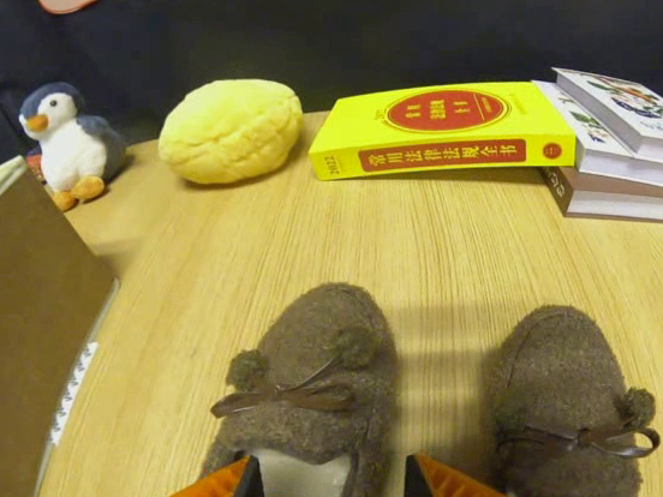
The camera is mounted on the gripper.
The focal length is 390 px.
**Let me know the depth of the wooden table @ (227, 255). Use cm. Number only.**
35.7

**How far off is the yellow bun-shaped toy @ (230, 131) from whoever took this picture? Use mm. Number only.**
389

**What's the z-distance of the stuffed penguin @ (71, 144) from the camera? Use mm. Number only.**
475

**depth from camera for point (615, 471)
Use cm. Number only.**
9.8

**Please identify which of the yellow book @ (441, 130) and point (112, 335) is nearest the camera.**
point (112, 335)

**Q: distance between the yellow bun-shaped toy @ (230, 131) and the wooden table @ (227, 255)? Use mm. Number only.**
152

